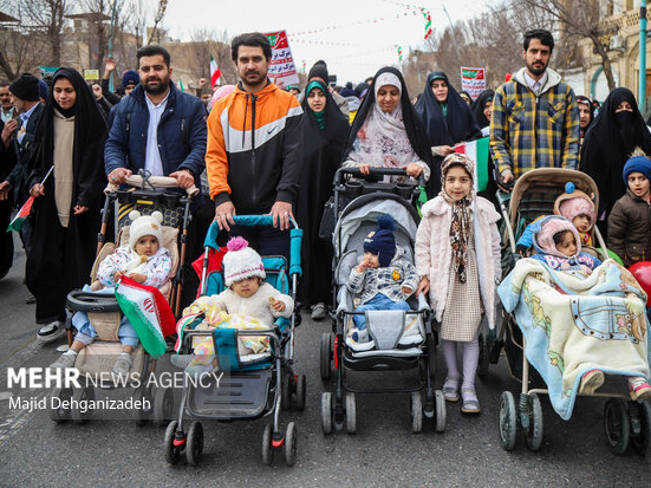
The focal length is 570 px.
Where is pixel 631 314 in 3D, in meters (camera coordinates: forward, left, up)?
(3.12, -1.69, -0.39)

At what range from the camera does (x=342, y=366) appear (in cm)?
363

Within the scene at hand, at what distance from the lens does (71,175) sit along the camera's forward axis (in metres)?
5.42

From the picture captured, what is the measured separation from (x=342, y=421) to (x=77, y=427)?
5.92ft

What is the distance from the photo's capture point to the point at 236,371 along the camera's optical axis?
3433 mm

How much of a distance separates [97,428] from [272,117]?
8.62ft

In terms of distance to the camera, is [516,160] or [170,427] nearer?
[170,427]

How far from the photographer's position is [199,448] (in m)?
3.36

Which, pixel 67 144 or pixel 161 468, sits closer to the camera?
pixel 161 468

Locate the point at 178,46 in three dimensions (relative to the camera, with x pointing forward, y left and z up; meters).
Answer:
(58.21, 14.91, 20.09)

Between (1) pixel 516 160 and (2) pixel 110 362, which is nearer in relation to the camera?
(2) pixel 110 362

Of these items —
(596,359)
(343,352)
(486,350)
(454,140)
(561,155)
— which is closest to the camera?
(596,359)

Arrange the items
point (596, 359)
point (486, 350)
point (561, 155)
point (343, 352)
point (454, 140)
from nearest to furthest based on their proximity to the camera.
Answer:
1. point (596, 359)
2. point (343, 352)
3. point (486, 350)
4. point (561, 155)
5. point (454, 140)

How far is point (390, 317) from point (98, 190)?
3297mm

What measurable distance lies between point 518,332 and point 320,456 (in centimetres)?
160

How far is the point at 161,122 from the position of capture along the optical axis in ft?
16.3

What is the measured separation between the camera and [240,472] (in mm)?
3315

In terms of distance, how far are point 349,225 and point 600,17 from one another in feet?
97.6

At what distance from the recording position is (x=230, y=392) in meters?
3.33

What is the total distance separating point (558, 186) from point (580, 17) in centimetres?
2073

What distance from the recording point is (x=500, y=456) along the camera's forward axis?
3.39m

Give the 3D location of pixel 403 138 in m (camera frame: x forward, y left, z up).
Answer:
(5.17, -0.71, 0.96)

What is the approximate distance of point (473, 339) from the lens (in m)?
3.94
